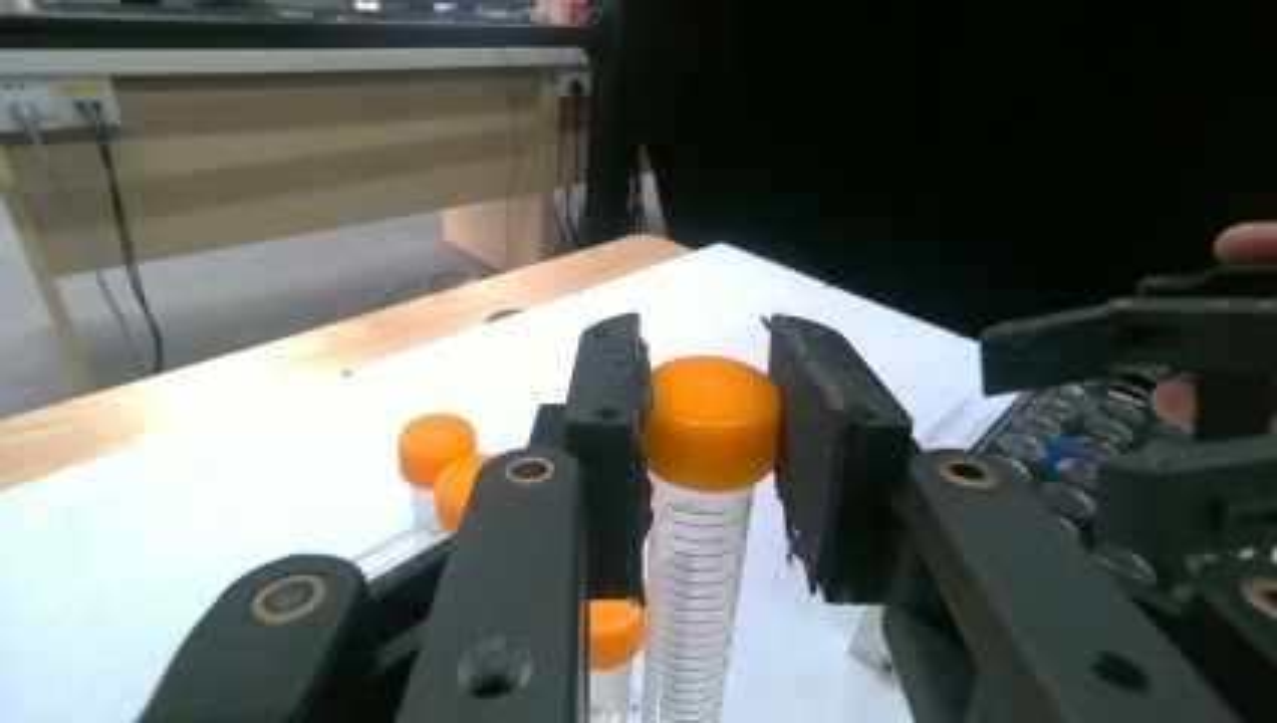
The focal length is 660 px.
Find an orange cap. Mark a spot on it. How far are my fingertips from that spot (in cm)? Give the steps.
Where the fingertips would meet: at (695, 373), depth ≈ 11.2 cm
Orange cap: at (438, 438), depth ≈ 17.8 cm
Forward = object depth - fingertip depth = 17.8 - 11.2 = 6.6 cm
Right of the fingertips ≈ -6.4 cm
Down from the fingertips ≈ 1.9 cm
Total distance = √(forward² + right² + down²) = √(6.6² + (-6.4)² + 1.9²) = 9.4 cm
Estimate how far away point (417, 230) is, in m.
2.536
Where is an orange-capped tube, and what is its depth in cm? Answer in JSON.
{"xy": [712, 426], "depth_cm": 9.4}
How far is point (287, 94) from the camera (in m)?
1.364
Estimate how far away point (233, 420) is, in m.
0.366
